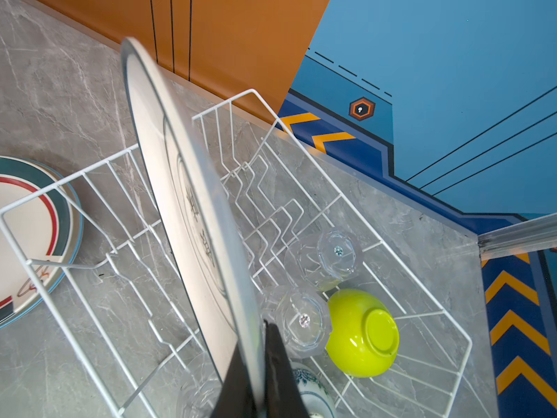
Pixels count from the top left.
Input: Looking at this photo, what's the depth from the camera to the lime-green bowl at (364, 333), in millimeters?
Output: 317 mm
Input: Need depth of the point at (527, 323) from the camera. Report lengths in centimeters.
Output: 52.1 cm
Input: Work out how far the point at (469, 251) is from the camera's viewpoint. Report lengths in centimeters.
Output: 57.1 cm
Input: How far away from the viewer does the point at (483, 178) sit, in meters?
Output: 0.498 m
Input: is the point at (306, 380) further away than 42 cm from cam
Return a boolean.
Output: False
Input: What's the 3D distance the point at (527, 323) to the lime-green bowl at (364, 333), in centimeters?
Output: 44.0 cm
